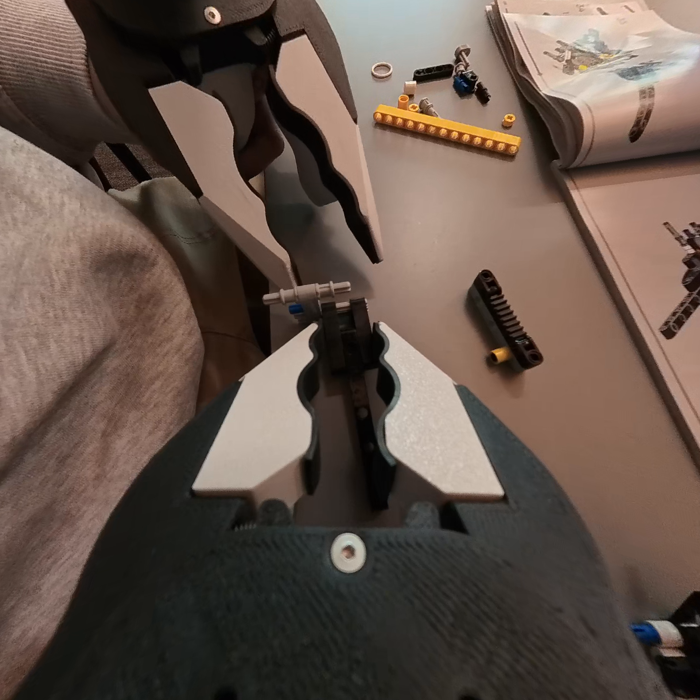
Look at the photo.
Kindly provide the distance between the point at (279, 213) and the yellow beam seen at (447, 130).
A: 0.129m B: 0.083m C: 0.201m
A
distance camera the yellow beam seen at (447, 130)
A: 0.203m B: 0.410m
A
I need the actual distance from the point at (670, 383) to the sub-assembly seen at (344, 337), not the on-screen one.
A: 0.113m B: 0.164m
B
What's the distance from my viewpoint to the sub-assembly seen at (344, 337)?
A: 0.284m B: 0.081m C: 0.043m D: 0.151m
D
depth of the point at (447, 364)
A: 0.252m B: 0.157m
B
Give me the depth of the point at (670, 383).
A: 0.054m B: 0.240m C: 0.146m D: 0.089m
C
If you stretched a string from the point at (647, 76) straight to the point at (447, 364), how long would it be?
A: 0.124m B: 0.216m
B
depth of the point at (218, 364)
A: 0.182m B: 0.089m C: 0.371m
A
